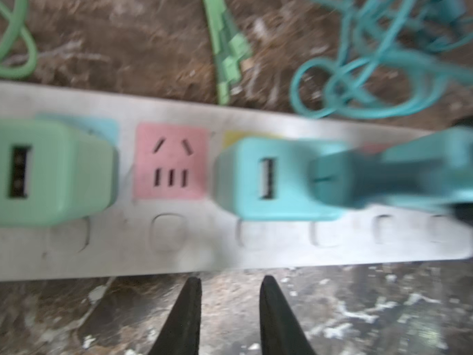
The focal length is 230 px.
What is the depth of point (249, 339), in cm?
14.3
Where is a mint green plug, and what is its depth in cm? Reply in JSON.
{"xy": [10, 171], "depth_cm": 5.7}
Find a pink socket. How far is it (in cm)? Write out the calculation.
Position in the image: (170, 164)
Edges: (134, 160), (207, 163)
Apparent span = √((207 - 134)² + (163 - 160)²) = 73 px
Physical span ≈ 3.4 cm
Distance = focal length × physical span / apparent span = 230 × 3.4 / 73 = 10.7 cm
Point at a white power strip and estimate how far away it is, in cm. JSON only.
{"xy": [188, 253], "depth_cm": 10.9}
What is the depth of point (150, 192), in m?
0.108
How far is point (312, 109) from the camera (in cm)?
16.5
